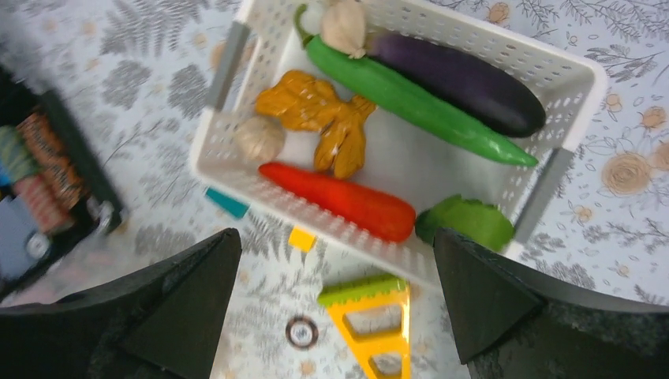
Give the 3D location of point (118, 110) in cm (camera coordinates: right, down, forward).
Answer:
(-27.3, -10.4, 42.1)

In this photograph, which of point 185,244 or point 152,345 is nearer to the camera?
point 152,345

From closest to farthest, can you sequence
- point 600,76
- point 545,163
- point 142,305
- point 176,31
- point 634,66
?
point 142,305, point 600,76, point 545,163, point 634,66, point 176,31

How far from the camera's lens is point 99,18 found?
41.5cm

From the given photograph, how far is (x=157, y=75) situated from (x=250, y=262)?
251mm

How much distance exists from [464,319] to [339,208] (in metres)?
0.235

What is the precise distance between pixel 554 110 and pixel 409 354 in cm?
27.8

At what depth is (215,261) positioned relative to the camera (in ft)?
0.396

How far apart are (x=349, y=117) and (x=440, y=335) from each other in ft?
0.829

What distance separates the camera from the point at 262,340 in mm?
412

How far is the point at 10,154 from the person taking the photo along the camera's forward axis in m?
0.406

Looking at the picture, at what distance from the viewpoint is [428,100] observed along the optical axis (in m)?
0.306

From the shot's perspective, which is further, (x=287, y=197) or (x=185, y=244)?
(x=185, y=244)

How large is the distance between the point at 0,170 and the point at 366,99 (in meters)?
0.470

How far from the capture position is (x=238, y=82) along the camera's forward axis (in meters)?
0.388

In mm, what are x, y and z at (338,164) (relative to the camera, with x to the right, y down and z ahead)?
(1, -29, 349)

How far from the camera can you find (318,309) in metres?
0.394

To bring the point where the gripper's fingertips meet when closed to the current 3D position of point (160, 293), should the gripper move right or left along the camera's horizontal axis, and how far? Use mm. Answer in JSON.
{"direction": "left", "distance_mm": 43}

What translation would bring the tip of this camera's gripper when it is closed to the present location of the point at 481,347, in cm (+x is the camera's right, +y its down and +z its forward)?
(4.3, 2.7, -5.0)

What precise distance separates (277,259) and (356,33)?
25.4 cm

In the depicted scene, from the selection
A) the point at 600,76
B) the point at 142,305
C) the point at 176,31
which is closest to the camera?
the point at 142,305

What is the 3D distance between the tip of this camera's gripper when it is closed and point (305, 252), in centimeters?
24.9

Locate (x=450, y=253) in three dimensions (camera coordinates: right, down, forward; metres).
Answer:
(0.042, 0.022, 0.128)

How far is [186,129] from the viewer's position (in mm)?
405

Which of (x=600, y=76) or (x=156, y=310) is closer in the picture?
(x=156, y=310)

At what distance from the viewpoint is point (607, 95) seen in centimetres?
31.8

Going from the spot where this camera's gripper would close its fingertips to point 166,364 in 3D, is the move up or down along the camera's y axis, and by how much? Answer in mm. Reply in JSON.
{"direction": "down", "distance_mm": 26}
